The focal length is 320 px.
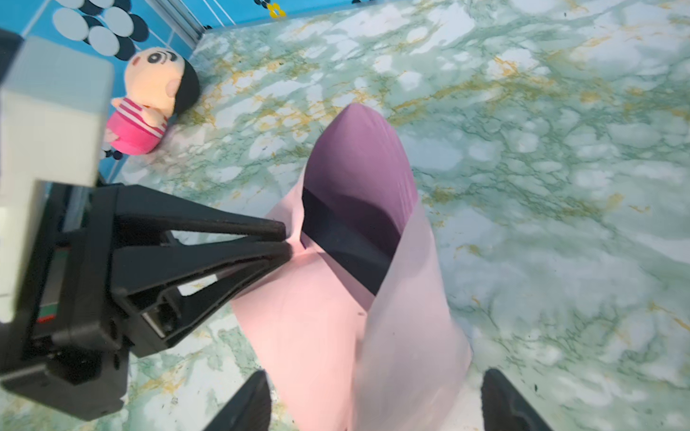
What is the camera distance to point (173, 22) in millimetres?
700

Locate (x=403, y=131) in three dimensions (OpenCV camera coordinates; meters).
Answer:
(0.070, -0.092, 0.364)

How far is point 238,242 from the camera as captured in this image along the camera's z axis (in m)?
0.178

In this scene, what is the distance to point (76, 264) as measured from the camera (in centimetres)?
13.7

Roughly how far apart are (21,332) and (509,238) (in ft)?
0.980

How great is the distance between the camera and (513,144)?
0.988ft

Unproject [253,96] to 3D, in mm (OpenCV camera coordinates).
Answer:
(-144, -180, 519)

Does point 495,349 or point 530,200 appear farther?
point 530,200

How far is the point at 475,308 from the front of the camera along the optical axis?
0.849ft

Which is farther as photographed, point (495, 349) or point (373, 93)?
point (373, 93)

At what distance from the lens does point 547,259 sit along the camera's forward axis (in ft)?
0.821

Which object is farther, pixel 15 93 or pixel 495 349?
pixel 495 349

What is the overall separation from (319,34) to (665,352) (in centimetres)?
54.9

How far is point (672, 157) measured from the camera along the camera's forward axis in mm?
239

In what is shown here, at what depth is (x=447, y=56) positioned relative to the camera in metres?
0.384

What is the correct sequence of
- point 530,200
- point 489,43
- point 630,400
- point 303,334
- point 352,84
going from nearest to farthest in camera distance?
point 303,334 < point 630,400 < point 530,200 < point 489,43 < point 352,84

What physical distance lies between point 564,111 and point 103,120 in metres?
0.351

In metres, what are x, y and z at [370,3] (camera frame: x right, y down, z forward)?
(0.043, -0.331, 0.518)

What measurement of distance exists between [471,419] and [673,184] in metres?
0.233

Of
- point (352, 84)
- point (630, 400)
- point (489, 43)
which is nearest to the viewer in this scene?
point (630, 400)

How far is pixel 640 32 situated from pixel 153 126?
659 millimetres

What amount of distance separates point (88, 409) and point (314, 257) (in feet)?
0.386

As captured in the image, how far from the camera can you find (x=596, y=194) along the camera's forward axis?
253 millimetres
